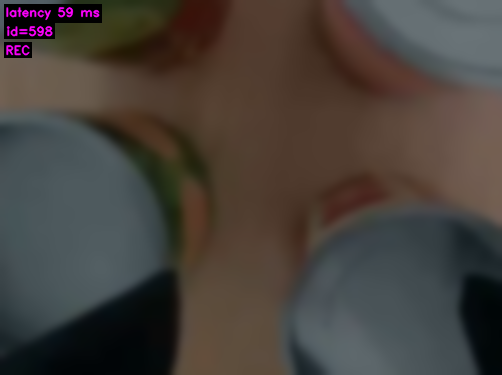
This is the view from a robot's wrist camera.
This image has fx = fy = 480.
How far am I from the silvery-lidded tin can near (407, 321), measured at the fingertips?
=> 2.2 centimetres
